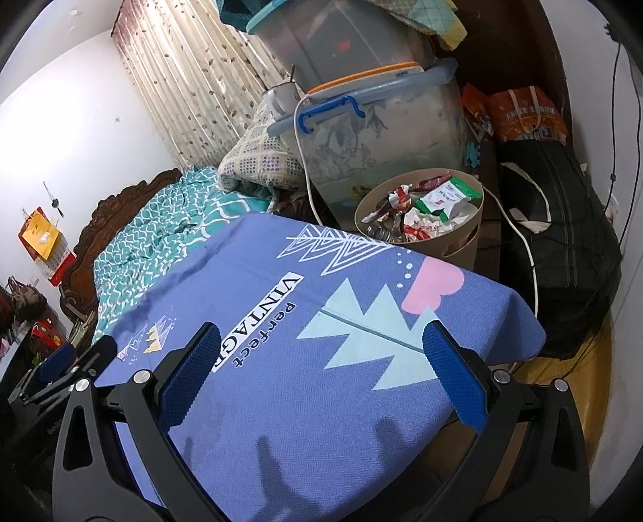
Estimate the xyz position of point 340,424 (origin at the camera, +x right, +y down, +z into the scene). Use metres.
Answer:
(0.015, 0.130, 0.161)

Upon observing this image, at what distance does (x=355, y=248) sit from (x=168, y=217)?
5.858 ft

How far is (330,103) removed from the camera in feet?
1.371

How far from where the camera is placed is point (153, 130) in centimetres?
189.5

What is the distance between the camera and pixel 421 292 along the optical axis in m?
0.219

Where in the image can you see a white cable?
(306, 177)

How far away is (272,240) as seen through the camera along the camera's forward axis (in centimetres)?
47.5

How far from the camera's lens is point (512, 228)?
1.524ft

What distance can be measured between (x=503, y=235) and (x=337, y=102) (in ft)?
1.584

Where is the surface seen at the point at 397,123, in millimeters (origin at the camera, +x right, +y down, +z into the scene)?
(149, -264, 418)

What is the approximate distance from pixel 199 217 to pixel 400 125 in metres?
1.019

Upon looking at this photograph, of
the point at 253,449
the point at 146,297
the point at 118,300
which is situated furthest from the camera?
the point at 118,300

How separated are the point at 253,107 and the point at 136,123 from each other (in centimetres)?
159.0

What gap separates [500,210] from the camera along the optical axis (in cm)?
51.8

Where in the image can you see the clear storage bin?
(382, 133)

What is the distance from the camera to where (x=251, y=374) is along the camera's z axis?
9.32 inches

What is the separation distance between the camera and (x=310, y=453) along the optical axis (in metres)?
0.148

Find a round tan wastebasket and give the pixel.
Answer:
(462, 245)

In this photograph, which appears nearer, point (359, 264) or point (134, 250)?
point (359, 264)

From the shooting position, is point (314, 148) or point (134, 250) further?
point (134, 250)
